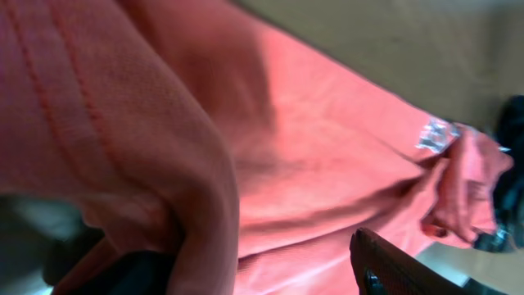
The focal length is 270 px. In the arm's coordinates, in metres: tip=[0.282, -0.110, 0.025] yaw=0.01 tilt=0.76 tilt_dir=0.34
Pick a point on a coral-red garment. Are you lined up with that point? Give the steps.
Coral-red garment: at (124, 70)
Going straight down, the gripper lands at: (238, 226)
Gap right in the picture ≈ -0.033 m
Gap up in the picture ≈ 0.059 m
Picture right, in the arm's axes = (cos(yaw), sin(yaw)) = (cos(0.01), sin(0.01)) = (1.000, 0.010)
Picture up, in the arm's axes = (-sin(yaw), cos(yaw)) = (-0.010, 1.000)
Move = gap right × picture right + gap up × picture up = -0.033 × (1.000, 0.010) + 0.059 × (-0.010, 1.000) = (-0.034, 0.059) m
Target = tip + move = (0.282, -0.110) + (-0.034, 0.059) = (0.248, -0.051) m
Distance to move = √((-0.034)² + 0.059²) = 0.068 m
Lined up (within 0.02 m)? 0.068 ≥ 0.02, so no
